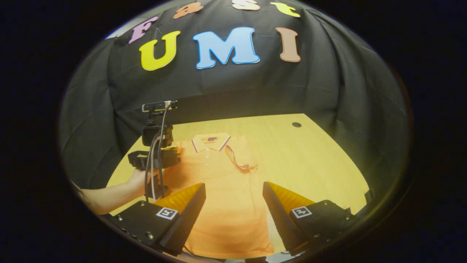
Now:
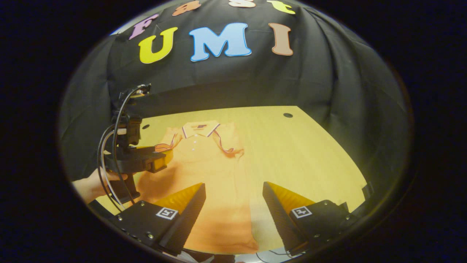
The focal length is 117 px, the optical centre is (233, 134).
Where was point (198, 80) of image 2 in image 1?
[205, 89]
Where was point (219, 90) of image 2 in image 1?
[227, 99]
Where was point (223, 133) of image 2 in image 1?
[236, 148]
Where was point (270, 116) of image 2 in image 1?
[280, 126]
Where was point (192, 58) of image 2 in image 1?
[198, 65]
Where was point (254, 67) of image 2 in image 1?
[262, 75]
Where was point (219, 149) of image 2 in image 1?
[233, 164]
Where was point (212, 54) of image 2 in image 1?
[218, 61]
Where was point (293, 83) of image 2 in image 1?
[300, 91]
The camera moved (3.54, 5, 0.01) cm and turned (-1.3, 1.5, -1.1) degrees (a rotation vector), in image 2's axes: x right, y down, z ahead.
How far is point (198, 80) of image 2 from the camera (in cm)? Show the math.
Same point in image 1: (205, 89)
Lens distortion: too large to triangulate
Depth ≈ 59.1 cm
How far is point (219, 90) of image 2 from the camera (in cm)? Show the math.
Same point in image 1: (227, 99)
Lens distortion: too large to triangulate
Depth ≈ 63.6 cm
